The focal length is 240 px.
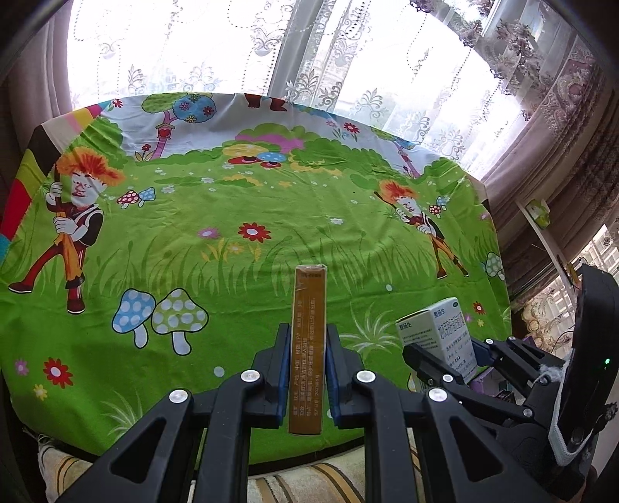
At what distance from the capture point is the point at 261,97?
44.2 cm

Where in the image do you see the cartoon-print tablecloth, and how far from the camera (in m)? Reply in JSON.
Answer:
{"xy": [232, 271], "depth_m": 0.255}

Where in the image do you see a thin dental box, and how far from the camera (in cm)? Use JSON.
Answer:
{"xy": [308, 348], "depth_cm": 9.8}

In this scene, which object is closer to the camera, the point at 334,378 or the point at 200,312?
the point at 334,378

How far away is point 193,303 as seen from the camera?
219mm

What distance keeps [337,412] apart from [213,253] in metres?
0.234

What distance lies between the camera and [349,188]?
1.395 ft

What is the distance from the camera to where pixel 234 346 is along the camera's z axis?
0.208 meters

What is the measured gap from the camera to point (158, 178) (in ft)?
0.998

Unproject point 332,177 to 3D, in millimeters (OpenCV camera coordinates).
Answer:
(52, -169, 424)

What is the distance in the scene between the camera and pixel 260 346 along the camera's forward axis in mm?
217

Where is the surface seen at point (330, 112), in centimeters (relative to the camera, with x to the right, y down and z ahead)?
(6.6, -41.4, 53.7)

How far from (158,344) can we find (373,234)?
328mm

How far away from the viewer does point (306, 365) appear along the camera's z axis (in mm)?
95

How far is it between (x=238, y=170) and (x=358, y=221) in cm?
21.5

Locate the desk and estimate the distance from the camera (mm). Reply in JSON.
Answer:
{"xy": [271, 201], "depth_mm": 340}

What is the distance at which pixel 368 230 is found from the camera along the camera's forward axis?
0.364 m

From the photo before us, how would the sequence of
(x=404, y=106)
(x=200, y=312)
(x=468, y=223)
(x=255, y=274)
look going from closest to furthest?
(x=200, y=312), (x=255, y=274), (x=468, y=223), (x=404, y=106)

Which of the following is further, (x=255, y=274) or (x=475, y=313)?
(x=475, y=313)

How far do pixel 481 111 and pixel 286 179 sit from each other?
82.6cm
